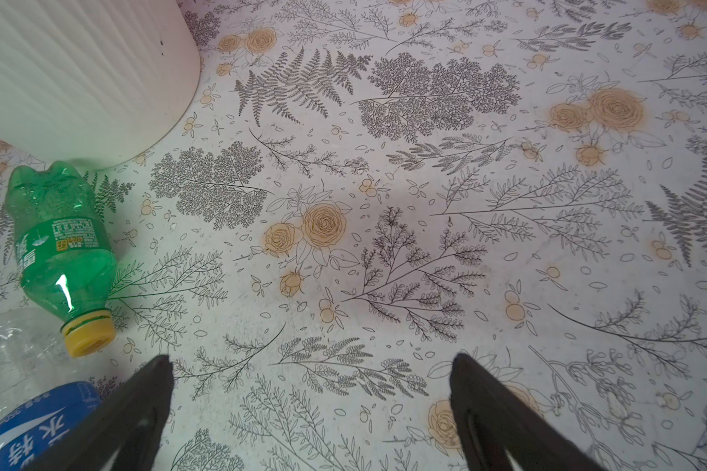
To get to the yellow cap at (88, 331), does the green bottle need to travel up or down in the frame?
a. down b. up
-> a
Picture-wise, is the yellow cap at (88, 331) up or down from the blue label?
a. up b. down
-> a
is the blue label right of the gripper?
a. Yes b. No
-> b
